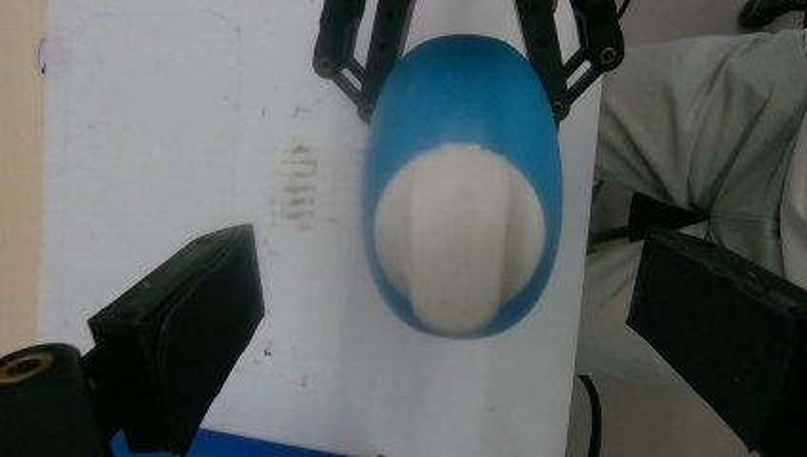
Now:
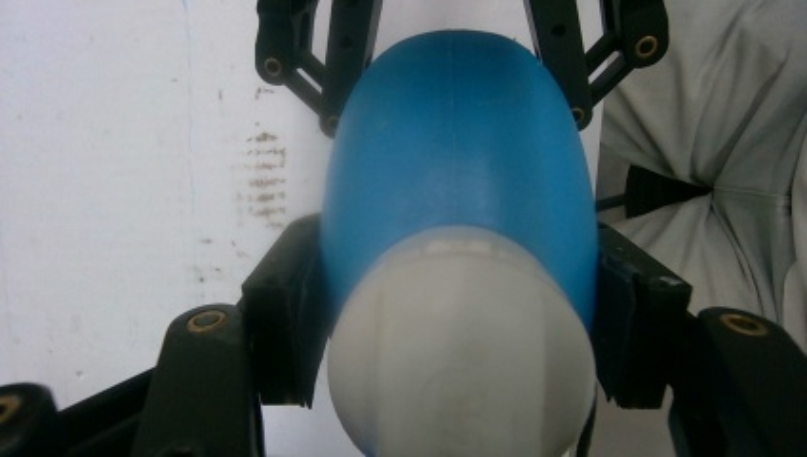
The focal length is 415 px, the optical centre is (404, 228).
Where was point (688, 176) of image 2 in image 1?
[685, 203]
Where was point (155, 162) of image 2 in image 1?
[202, 168]
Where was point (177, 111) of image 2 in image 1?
[226, 125]
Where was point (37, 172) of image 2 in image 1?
[100, 174]
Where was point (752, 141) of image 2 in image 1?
[742, 171]
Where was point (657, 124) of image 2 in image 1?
[654, 153]
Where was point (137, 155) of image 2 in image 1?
[188, 161]
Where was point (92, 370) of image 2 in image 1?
hidden
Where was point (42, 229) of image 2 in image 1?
[99, 224]
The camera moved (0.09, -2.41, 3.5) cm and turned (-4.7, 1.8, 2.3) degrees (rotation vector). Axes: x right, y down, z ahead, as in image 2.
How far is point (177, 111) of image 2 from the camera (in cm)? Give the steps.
Match in image 1: (226, 125)
Lens distortion: small
Without the rotation = (226, 125) rotated by (4.7, -1.8, -2.3) degrees = (201, 94)
Disparity in x = 201 - 177 = 24 px
Pixels from centre = 201 - 404 = -203 px
Depth = (focal length × move right - pixels from centre × move ahead) / disparity = (415 × 0.09 - (-203) × 3.5) / 24 = (37.35 - (-710.5)) / 24 = 747.85 / 24 = 31.2 cm
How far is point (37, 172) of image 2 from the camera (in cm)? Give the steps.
Match in image 1: (100, 174)
Lens distortion: small
Without the rotation = (100, 174) rotated by (4.7, -1.8, -2.3) degrees = (73, 150)
Disparity in x = 73 - 37 = 36 px
Pixels from centre = 73 - 404 = -331 px
Depth = (focal length × move right - pixels from centre × move ahead) / disparity = (415 × 0.09 - (-331) × 3.5) / 36 = (37.35 - (-1158.5)) / 36 = 1195.85 / 36 = 33.2 cm
